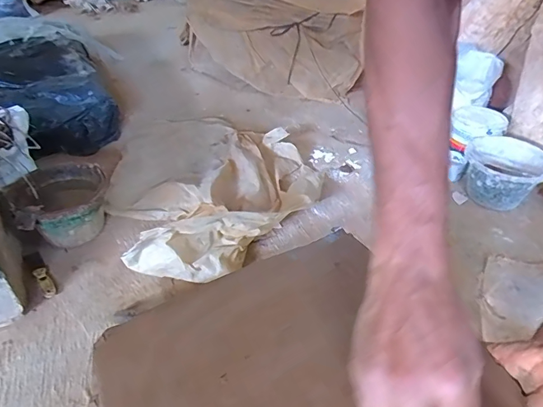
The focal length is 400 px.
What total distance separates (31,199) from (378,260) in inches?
41.17

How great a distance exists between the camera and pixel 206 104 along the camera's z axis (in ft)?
6.08

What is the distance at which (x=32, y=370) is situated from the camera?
0.85 m

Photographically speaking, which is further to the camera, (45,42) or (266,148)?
(45,42)

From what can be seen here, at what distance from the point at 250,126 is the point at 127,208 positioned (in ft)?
2.28

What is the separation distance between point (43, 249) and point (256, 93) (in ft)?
3.86

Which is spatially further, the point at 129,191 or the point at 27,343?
the point at 129,191

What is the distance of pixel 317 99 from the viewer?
6.071 feet

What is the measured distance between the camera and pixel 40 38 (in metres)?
1.87

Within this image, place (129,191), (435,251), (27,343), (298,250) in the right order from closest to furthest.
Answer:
(435,251), (298,250), (27,343), (129,191)

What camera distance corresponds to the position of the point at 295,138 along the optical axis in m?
1.58

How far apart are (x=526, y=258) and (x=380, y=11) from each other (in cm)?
103.4

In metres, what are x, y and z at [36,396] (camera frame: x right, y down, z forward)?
(-0.475, 0.390, 0.806)

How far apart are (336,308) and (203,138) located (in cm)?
120.0

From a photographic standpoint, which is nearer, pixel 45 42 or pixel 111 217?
pixel 111 217

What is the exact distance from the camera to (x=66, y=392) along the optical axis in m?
0.81

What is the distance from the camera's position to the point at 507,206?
1.22m

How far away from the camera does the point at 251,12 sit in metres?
1.78

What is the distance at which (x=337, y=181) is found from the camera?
1377 millimetres

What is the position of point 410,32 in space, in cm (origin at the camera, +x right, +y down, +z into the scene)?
(10.9, -13.4, 31.4)

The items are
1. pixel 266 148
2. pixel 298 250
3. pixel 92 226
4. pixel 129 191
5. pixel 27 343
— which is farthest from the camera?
pixel 266 148

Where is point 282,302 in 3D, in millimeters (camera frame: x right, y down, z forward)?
(11, 100, 404)

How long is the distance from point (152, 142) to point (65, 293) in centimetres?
71.9
